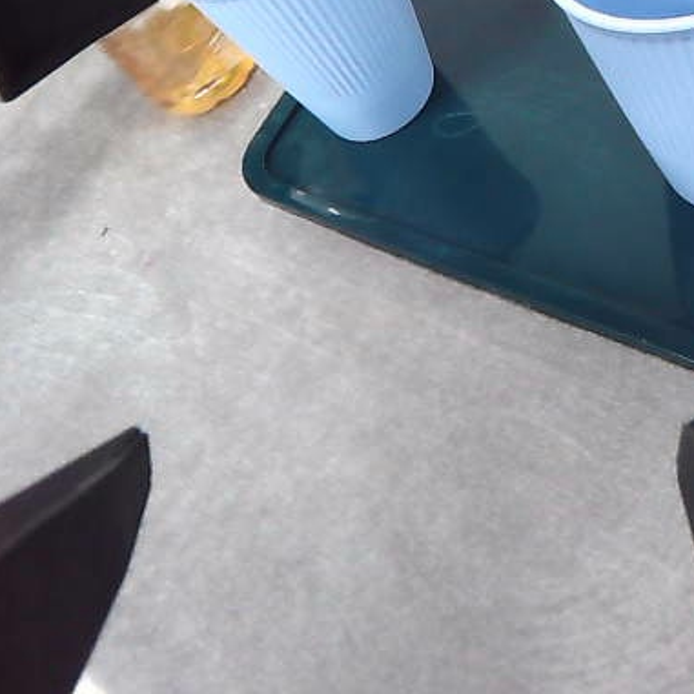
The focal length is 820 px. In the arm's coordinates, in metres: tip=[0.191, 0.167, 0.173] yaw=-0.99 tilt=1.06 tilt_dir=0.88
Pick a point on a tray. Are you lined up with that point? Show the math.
Tray: at (518, 188)
Going straight down, the gripper lands at: (660, 639)
Gap right in the image ~ -0.025 m
Gap up in the image ~ 0.164 m
Image right, in the arm's axes = (cos(yaw), sin(yaw)) = (cos(-0.99), sin(-0.99)) = (0.549, -0.836)
Image up, in the arm's axes = (-sin(yaw), cos(yaw)) = (0.836, 0.549)
Move = gap right * image right + gap up * image up = -0.025 * (0.549, -0.836) + 0.164 * (0.836, 0.549) = (0.123, 0.111) m
Target = tip + move = (0.191, 0.167) + (0.123, 0.111) = (0.314, 0.278) m
Length of the move = sqrt(0.123**2 + 0.111**2) = 0.166 m
Lined up (within 0.02 m)? 0.166 >= 0.02, so no
